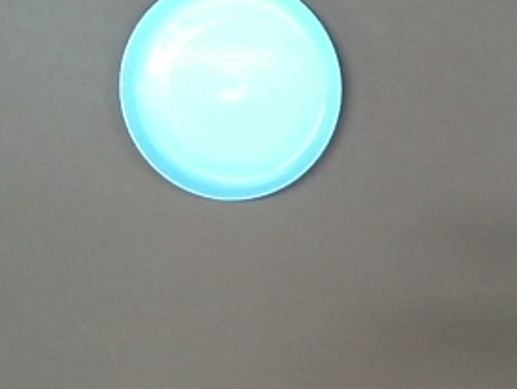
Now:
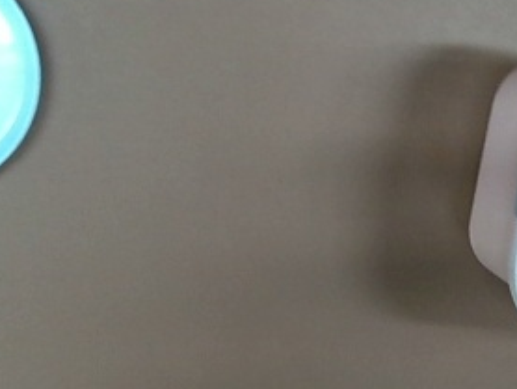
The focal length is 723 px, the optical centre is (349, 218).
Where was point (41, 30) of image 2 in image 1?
[346, 63]
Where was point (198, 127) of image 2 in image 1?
[471, 157]
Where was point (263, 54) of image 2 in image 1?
out of view
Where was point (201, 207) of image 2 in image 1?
[467, 233]
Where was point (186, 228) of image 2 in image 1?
[451, 251]
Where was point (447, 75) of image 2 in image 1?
out of view
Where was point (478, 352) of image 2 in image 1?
out of view
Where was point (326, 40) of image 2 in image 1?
out of view
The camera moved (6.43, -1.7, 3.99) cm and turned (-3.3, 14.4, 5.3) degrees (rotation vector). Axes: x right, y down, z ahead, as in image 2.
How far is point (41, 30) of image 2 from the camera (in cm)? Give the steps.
Match in image 1: (346, 63)
Lens distortion: small
With the camera's turn undone = (346, 63) rotated by (3.3, -14.4, -5.3) degrees = (142, 22)
Shift in x = 142 - 41 = 101 px
Pixels from centre = 142 - 349 = -207 px
Depth = (focal length * move right - pixels from centre * move ahead) / shift = (723 * 6.43 - (-207) * 3.99) / 101 = (4648.89 - (-825.93)) / 101 = 5474.82 / 101 = 54.2 cm
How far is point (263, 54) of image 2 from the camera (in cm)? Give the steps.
Match in image 1: out of view, so can't triangulate
Estimated depth ≈ 58.9 cm
